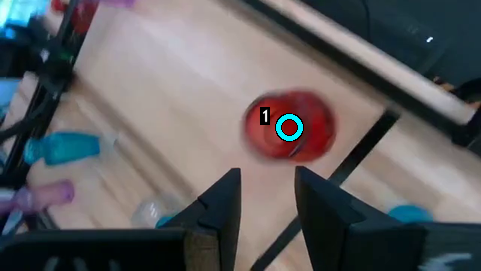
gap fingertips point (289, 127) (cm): 5.9
